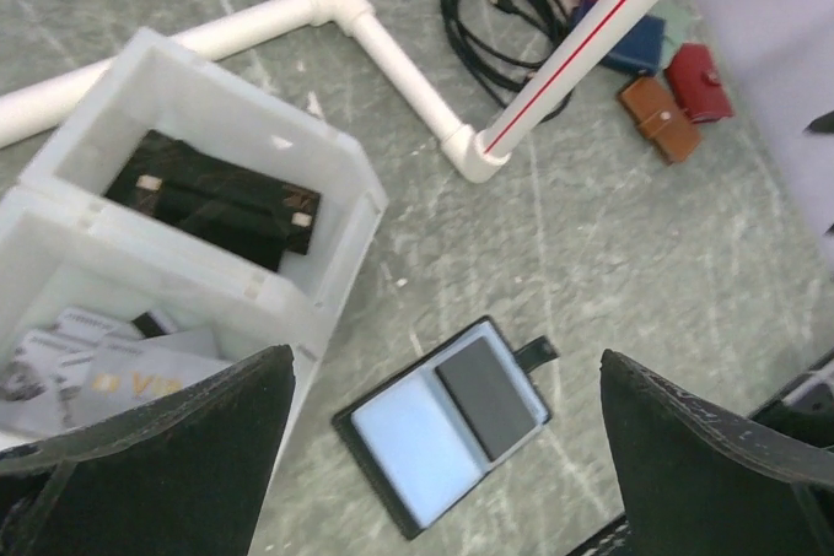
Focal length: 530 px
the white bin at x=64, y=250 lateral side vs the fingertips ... left
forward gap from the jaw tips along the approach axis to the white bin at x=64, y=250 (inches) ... 5.0
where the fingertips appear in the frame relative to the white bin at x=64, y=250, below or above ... below
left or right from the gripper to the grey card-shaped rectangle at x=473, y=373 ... right
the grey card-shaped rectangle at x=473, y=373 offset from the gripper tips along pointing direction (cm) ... 13.7
